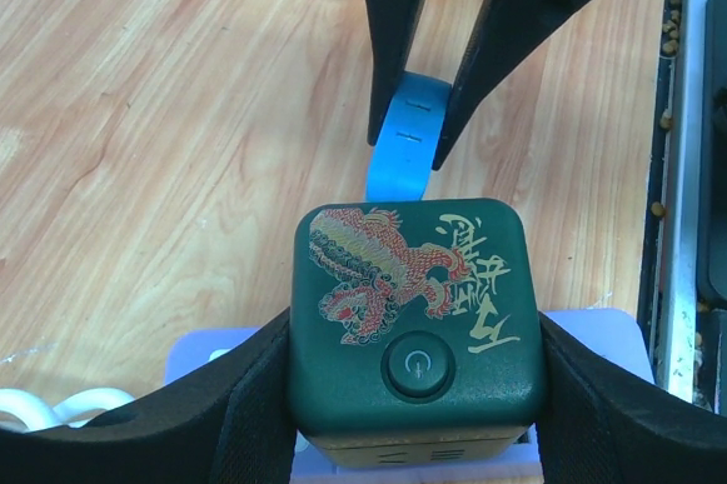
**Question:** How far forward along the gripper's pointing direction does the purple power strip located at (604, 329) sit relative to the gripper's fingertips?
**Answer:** 0.6 in.

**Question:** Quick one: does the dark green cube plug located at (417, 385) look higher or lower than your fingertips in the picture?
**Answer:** Lower.

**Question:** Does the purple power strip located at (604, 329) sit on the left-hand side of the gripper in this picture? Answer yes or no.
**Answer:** No.

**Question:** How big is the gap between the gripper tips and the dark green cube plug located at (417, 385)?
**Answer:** 1.6 in.

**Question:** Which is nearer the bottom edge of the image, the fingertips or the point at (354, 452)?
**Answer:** The point at (354, 452).

